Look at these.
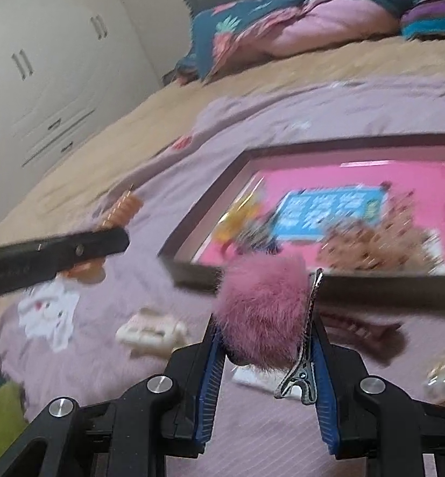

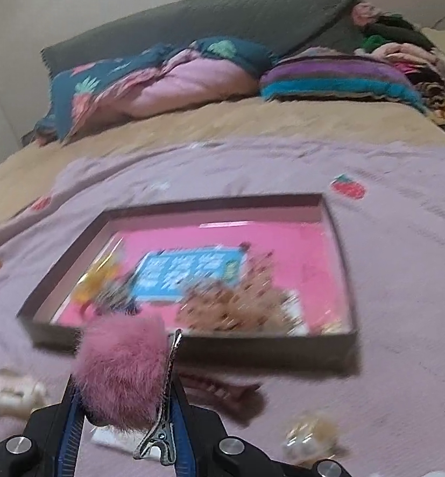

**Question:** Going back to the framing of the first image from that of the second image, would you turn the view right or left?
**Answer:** Left.

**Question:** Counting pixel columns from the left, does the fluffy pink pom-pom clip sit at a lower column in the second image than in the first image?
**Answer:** Yes.

